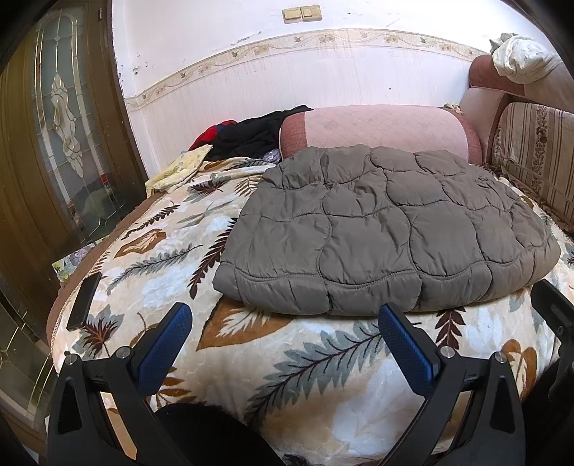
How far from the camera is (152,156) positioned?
108.6 centimetres

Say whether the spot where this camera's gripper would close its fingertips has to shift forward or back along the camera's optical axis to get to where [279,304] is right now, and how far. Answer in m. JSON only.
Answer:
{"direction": "forward", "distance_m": 0.094}

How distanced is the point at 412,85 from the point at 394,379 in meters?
1.11

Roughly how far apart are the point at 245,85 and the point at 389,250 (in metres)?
1.00

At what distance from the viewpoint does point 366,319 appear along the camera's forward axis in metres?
0.23

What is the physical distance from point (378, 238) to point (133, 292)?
1.340 ft

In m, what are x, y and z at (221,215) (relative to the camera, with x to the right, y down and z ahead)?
(-0.133, -0.050, 0.442)

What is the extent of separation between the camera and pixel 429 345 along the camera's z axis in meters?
0.07

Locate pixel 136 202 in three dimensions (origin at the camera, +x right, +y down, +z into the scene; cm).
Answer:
(-84.3, -21.4, 102.6)

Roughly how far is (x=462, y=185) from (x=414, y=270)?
0.655 ft

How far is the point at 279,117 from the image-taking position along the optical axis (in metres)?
0.81

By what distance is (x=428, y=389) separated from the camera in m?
0.05

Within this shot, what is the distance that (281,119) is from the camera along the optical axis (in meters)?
0.79

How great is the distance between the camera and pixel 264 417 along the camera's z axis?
0.528 feet

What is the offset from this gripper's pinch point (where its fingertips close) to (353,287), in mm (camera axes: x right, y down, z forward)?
(65, 11, 71)

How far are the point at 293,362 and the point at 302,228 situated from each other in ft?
0.51

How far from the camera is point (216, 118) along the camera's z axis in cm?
94.0

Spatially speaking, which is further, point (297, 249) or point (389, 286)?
point (297, 249)

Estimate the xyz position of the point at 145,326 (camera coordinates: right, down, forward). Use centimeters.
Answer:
(-21.1, 12.9, 26.4)

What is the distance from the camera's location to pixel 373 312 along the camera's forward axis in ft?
0.68

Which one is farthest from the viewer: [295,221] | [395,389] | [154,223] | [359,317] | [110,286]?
[154,223]

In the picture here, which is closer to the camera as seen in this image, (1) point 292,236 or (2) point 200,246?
(1) point 292,236

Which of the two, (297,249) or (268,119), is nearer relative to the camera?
(297,249)

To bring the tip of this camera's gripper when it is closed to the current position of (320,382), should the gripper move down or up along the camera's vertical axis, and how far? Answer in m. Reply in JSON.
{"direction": "down", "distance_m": 0.107}

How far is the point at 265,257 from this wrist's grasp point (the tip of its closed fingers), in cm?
10.9

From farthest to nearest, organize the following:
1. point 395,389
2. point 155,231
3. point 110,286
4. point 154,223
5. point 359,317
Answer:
point 154,223 > point 155,231 > point 110,286 > point 359,317 > point 395,389

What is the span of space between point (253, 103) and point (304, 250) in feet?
3.06
